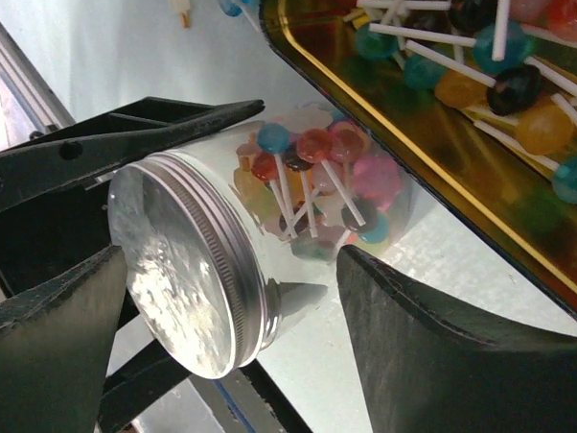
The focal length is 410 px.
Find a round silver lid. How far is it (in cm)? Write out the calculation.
Pixel: (196, 284)
Endpoints: (137, 162), (238, 365)
Span in pixels = √((238 - 137)² + (365 - 162)²) = 227 px
Actual span ≈ 7.4 cm
Distance = focal length · actual span / span in pixels = 410 · 7.4 / 227 = 13.4 cm
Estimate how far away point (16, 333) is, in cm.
7.8
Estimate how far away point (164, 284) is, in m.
0.151
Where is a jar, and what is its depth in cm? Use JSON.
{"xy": [232, 262], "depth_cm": 12.2}
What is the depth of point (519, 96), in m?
0.122
